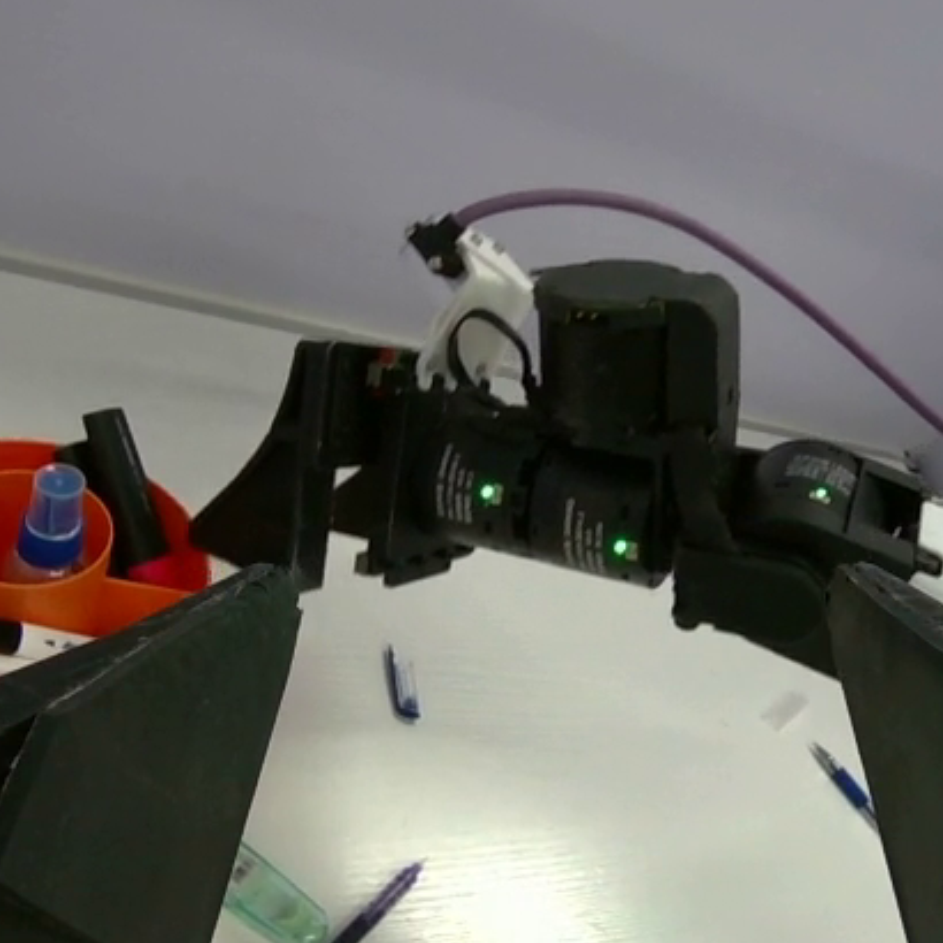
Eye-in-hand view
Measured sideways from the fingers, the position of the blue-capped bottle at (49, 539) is 209 millimetres left.
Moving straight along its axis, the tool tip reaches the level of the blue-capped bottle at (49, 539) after 124 millimetres.
